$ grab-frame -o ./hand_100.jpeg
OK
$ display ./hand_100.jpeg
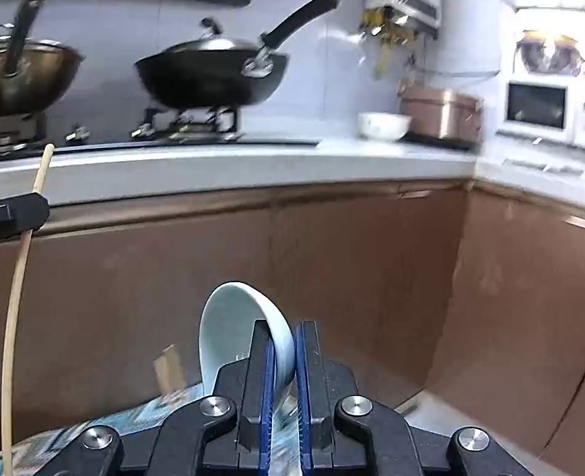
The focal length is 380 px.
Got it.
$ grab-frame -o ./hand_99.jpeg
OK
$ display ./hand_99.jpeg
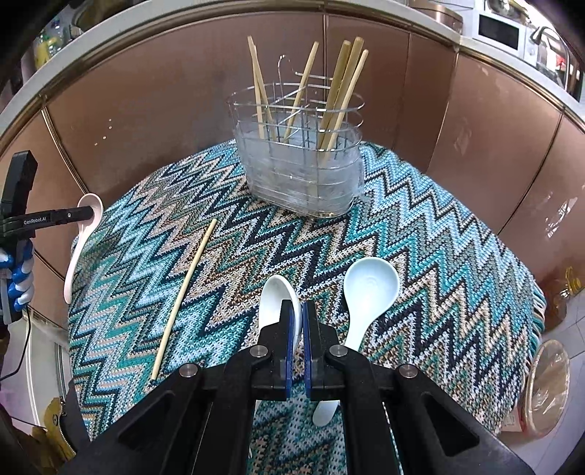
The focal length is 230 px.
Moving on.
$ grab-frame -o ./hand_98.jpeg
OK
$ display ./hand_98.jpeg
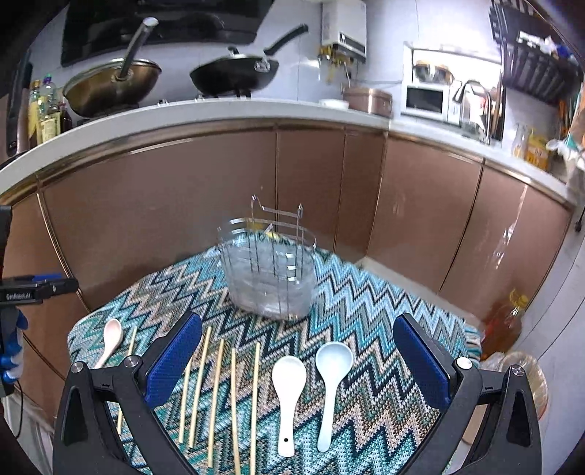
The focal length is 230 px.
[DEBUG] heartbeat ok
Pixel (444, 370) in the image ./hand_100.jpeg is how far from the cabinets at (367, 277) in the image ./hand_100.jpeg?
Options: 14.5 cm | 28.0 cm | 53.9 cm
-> 53.9 cm
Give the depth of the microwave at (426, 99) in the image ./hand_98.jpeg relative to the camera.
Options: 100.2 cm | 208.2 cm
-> 100.2 cm
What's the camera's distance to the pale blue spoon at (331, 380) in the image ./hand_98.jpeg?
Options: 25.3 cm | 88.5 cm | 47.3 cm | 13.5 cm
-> 25.3 cm
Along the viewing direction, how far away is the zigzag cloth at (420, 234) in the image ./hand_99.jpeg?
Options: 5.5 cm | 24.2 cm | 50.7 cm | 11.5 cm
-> 24.2 cm
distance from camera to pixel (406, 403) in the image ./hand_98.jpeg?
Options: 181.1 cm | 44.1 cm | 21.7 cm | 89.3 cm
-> 21.7 cm
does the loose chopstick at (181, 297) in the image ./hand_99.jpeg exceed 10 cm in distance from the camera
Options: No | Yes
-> Yes
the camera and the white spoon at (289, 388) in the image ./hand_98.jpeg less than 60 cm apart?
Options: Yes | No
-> Yes
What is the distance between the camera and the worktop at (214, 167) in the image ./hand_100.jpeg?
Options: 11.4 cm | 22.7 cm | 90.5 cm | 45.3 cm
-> 45.3 cm
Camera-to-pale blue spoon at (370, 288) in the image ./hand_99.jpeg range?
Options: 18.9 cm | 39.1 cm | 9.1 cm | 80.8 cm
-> 18.9 cm
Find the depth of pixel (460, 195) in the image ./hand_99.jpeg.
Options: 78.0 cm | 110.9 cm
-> 78.0 cm
